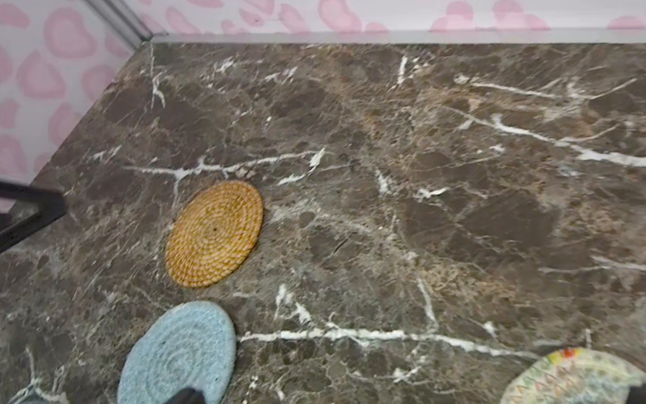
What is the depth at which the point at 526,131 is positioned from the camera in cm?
34.3

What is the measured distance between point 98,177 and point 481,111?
477mm

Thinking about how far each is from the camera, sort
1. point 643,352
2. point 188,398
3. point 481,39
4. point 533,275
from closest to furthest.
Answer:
point 188,398 < point 643,352 < point 533,275 < point 481,39

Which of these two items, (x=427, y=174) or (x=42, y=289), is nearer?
(x=427, y=174)

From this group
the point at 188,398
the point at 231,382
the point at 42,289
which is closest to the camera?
the point at 188,398

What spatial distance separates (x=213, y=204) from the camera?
47.3cm

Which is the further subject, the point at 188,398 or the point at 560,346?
the point at 560,346

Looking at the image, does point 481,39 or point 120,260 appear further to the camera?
point 120,260

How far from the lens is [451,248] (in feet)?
1.076

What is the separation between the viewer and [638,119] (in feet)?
0.978

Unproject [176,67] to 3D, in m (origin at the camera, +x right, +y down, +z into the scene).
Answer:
(-0.202, -0.183, 0.659)

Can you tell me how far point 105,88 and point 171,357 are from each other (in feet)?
1.748

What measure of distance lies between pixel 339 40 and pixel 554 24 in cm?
25.6

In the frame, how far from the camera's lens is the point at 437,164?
0.371 meters

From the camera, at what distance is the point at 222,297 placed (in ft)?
1.366

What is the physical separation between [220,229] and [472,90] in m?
0.277

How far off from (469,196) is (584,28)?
0.208 meters

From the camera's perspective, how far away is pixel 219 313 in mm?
400

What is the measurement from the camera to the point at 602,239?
274mm

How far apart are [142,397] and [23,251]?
0.956 ft

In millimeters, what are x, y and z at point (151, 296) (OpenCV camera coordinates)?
(-155, 82, 458)

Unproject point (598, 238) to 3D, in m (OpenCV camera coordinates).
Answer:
(0.198, 0.025, 0.276)

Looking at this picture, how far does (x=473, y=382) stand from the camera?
27.9 centimetres
